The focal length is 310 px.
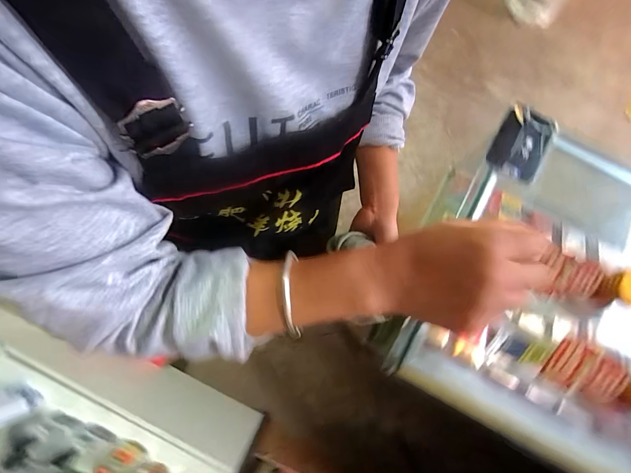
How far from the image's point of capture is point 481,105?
4.555 ft

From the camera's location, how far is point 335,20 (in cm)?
22.1

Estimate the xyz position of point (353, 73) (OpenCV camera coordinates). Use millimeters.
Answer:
(34, -139, 268)

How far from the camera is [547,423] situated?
51.0cm

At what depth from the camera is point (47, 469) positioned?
80.1 cm

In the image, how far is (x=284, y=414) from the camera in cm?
128.4

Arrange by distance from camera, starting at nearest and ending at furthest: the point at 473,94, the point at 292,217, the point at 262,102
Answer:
1. the point at 262,102
2. the point at 292,217
3. the point at 473,94

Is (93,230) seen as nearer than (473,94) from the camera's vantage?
Yes

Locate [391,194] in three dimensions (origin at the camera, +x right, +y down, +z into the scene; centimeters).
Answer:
(11.2, -6.1, 45.3)

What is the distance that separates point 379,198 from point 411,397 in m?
1.325

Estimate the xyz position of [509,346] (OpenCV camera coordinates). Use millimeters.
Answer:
(303, 172, 468)

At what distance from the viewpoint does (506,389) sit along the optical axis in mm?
539

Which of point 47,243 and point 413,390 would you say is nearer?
point 47,243

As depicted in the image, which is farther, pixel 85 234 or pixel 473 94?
pixel 473 94

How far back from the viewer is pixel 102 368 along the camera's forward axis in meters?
1.152

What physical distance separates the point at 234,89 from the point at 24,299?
0.577 feet

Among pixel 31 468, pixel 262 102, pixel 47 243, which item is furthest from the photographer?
pixel 31 468

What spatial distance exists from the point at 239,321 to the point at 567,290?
345 mm

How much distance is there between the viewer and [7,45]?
0.445 feet

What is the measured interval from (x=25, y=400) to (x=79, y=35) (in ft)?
3.527

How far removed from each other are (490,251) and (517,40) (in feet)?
5.271

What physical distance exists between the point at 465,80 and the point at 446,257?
155.0cm

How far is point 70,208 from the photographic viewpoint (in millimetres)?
185
